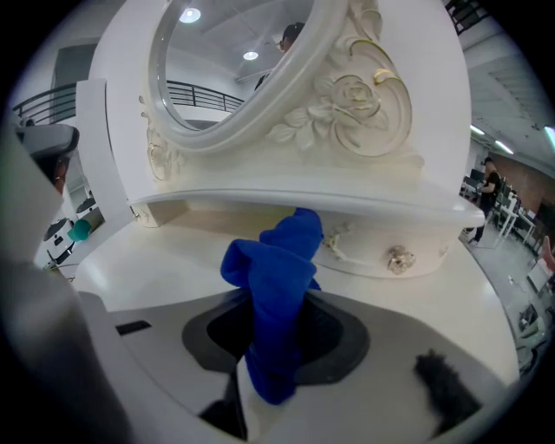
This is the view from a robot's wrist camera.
<question>Give me the depth of point x=270, y=231. Reply in plain English.</question>
<answer>That's 9.8 centimetres.</answer>
<question>Of point x=184, y=246 and point x=159, y=216, which is a longer way from the camera? Reply in plain English.</question>
<answer>Point x=159, y=216 is the farther one.</answer>
<question>Looking at this photo, what's the depth of point x=358, y=114? Reply in plain English.</question>
<answer>Close to 12.2 centimetres.</answer>
